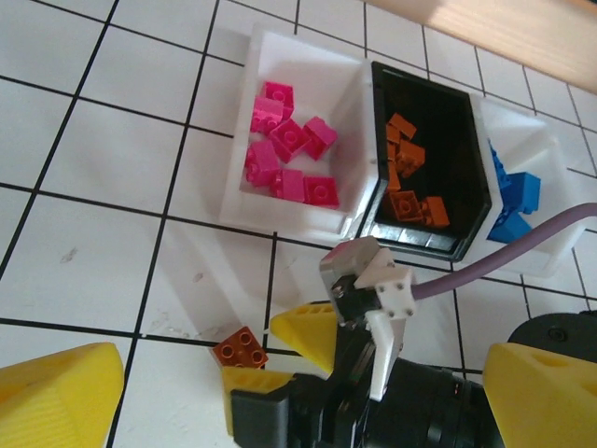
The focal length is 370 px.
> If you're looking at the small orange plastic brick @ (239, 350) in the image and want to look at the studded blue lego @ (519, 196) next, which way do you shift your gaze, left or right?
right
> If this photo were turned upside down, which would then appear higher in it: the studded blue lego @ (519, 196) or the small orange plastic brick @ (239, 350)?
the small orange plastic brick
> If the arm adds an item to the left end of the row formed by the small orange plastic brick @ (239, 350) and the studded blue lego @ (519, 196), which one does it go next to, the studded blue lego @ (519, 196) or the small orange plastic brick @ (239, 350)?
the small orange plastic brick
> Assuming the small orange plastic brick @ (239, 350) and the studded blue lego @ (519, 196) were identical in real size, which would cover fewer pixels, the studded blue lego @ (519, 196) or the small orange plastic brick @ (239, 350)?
the studded blue lego
